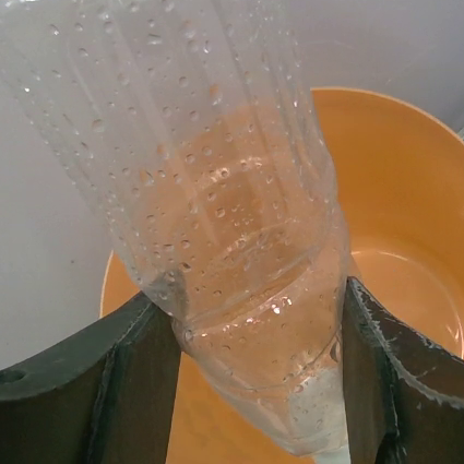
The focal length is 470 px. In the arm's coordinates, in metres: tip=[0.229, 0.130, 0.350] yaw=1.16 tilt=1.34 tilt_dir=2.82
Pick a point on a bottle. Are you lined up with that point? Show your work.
Bottle: pixel (135, 38)
Spot straight below the gripper: (261, 283)
Error right in the picture ≈ 0.008 m, ignoring height (the point only appears left of the landing spot because of the viewpoint)
Error up in the picture ≈ 0.019 m
Picture right, in the arm's axes = (cos(yaw), sin(yaw)) = (cos(1.16), sin(1.16)) = (0.399, 0.917)
Picture up, in the arm's axes = (-sin(yaw), cos(yaw)) = (-0.917, 0.399)
Move = error right × picture right + error up × picture up = 0.008 × (0.399, 0.917) + 0.019 × (-0.917, 0.399) = (-0.014, 0.015) m
Goal = tip + move = (0.229, 0.130) + (-0.014, 0.015) = (0.215, 0.145) m
Distance to move = √((-0.014)² + 0.015²) = 0.021 m
Lined up (within 0.02 m)? 0.021 ≥ 0.02, so no
